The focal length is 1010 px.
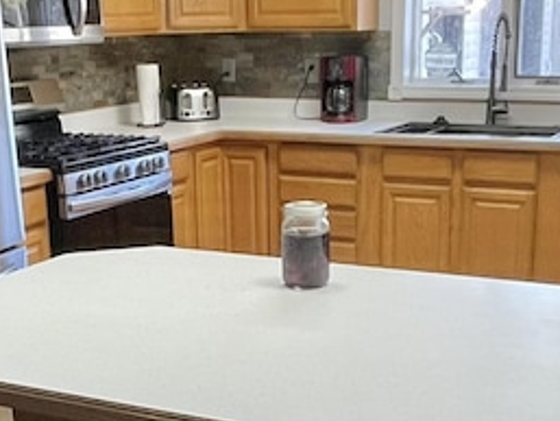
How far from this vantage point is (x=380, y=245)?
15.0ft

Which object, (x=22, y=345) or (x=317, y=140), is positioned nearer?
(x=22, y=345)

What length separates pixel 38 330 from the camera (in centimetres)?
166

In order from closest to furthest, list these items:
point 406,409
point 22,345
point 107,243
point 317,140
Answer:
1. point 406,409
2. point 22,345
3. point 107,243
4. point 317,140

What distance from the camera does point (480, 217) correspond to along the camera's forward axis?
4334 mm

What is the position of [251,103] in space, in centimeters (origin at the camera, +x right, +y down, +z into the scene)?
(-15, -55, 537)

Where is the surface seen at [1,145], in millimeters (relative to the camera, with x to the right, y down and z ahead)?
(-887, -204, 3240)

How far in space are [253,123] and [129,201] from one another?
4.11ft

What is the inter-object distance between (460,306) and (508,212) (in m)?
2.63

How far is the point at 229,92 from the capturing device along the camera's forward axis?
5422 mm

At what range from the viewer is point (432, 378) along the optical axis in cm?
140

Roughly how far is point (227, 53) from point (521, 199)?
74.1 inches

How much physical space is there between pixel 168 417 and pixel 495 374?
466 millimetres

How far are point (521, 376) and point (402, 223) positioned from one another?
10.2 ft

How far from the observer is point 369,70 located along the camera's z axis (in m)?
5.11

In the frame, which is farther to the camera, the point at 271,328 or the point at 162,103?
the point at 162,103

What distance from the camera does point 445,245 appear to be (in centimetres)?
443

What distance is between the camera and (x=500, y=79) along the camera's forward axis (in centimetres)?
488

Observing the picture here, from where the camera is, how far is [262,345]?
1553 millimetres

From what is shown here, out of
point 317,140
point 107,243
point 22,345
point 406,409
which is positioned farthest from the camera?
point 317,140

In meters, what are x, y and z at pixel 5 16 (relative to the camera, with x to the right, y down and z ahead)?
(-1.00, -0.70, 3.78)

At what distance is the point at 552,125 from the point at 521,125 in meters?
0.14

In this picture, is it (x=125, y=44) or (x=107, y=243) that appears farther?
(x=125, y=44)
